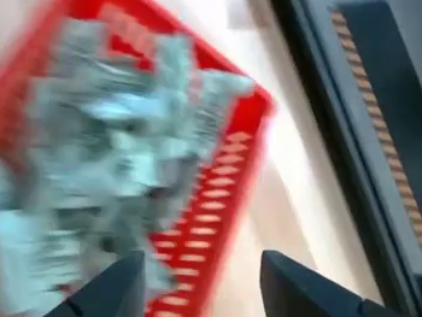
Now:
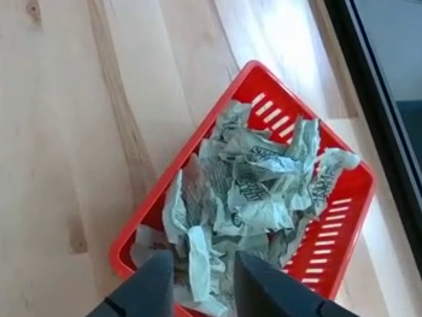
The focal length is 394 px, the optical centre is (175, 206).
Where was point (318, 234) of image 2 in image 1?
[210, 179]
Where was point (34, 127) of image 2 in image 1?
out of view
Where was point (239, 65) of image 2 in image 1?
out of view
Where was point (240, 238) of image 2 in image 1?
[97, 208]
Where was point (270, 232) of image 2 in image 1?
[149, 186]
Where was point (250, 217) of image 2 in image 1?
[86, 184]
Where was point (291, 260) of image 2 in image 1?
[181, 218]
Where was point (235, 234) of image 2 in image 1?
[84, 206]
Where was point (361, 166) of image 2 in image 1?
[256, 92]
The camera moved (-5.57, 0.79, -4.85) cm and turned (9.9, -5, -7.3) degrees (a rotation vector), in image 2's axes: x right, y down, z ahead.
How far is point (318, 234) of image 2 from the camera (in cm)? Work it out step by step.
In image 1: (210, 179)
Lens distortion: small
With the camera's turn undone = (210, 179) rotated by (-9.9, 5, 7.3) degrees = (244, 254)
Parallax in x = 244 - 318 = -74 px
Pixels from centre = 244 - 175 = 69 px
Depth = (focal length * move right - pixels from centre * move ahead) / parallax = (394 * (-5.57) - 69 * (-4.85)) / (-74) = (-2194.58 - (-334.65)) / (-74) = -1859.93 / (-74) = 25.1 cm
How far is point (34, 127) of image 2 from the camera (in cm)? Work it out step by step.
In image 1: out of view, so can't triangulate
Depth: about 22.2 cm
